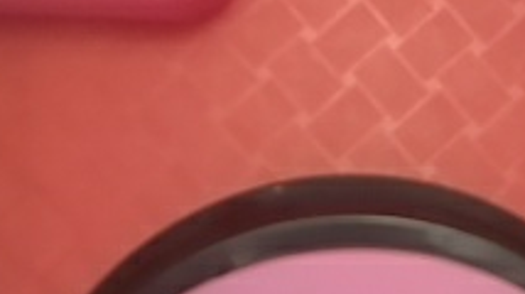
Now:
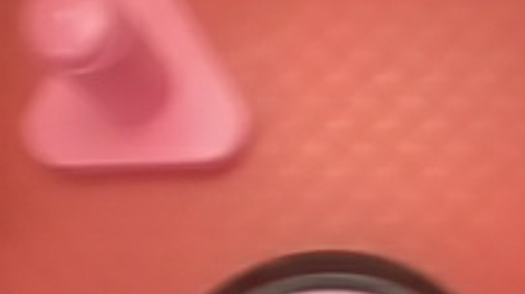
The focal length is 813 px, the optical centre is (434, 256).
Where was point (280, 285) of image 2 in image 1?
[286, 233]
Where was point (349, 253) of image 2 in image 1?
[410, 183]
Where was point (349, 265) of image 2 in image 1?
[414, 205]
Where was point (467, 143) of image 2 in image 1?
out of view
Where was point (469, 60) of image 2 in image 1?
out of view
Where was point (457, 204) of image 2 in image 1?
out of view
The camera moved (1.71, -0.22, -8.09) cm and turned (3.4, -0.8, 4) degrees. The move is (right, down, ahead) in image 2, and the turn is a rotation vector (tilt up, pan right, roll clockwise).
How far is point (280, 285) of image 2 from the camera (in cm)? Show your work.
Same point in image 1: (286, 233)
Lens distortion: small
Corrected for the turn = (286, 233) rotated by (-3.4, 0.8, -4) degrees = (298, 291)
Disparity in x = 298 − 280 = 18 px
Pixels from centre = 298 − 434 = -136 px
Depth = (focal length × move right − pixels from centre × move ahead) / disparity = (813 × 1.71 − (-136) × (-8.09)) / 18 = (1390.23 − 1100.24) / 18 = 289.99 / 18 = 16.1 cm
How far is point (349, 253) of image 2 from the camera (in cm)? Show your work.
Same point in image 1: (410, 183)
Lens distortion: small
Corrected for the turn = (410, 183) rotated by (-3.4, 0.8, -4) degrees = (418, 233)
Disparity in x = 418 − 349 = 69 px
Pixels from centre = 418 − 434 = -16 px
Depth = (focal length × move right − pixels from centre × move ahead) / disparity = (813 × 1.71 − (-16) × (-8.09)) / 69 = (1390.23 − 129.44) / 69 = 1260.79 / 69 = 18.3 cm
